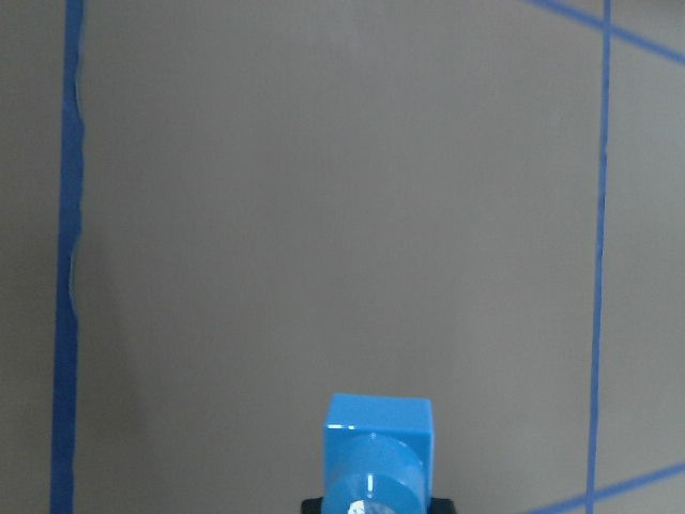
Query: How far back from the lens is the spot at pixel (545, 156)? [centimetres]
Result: About 40.3 cm.
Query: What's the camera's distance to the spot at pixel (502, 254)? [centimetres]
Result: About 38.0 cm.
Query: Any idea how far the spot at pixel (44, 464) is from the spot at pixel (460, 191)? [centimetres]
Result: About 29.8 cm.
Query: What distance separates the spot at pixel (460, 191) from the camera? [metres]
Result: About 0.360 m.
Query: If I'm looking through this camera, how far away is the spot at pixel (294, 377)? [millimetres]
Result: About 298 mm.
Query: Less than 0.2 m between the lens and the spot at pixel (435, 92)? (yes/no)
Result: No.
